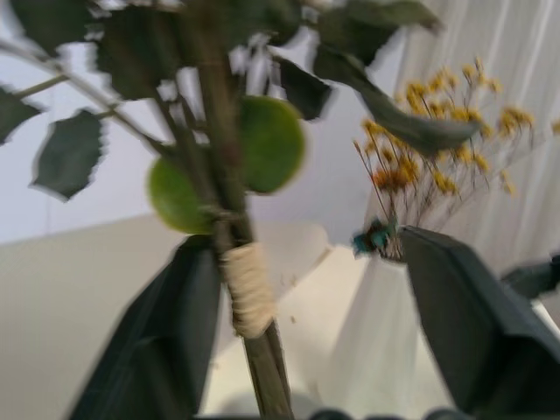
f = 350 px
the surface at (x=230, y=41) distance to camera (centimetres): 9.3
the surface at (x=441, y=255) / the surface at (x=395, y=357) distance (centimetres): 22.7
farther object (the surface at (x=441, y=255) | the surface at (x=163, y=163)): surface at (x=163, y=163)
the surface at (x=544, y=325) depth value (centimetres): 6.5
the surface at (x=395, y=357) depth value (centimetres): 27.2
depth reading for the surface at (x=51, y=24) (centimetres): 9.6
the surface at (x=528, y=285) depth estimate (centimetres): 24.2
